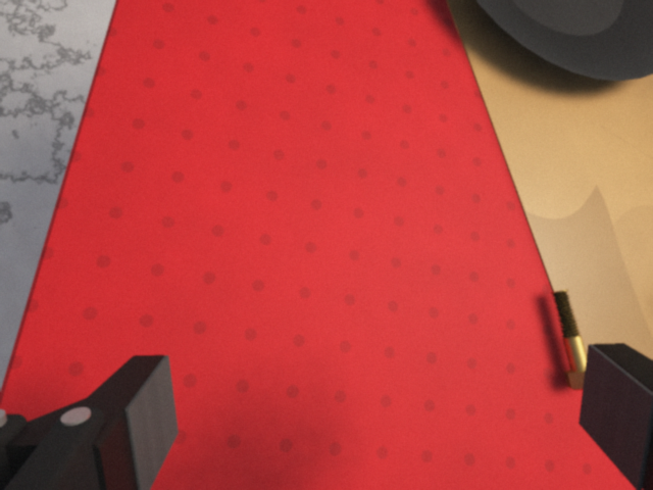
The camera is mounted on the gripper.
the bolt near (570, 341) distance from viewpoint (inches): 7.7
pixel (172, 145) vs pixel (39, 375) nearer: pixel (39, 375)
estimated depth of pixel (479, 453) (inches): 7.2
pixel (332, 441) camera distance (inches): 6.7
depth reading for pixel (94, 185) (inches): 6.7
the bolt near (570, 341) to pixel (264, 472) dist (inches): 5.5
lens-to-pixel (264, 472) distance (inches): 6.4
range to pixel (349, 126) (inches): 8.0
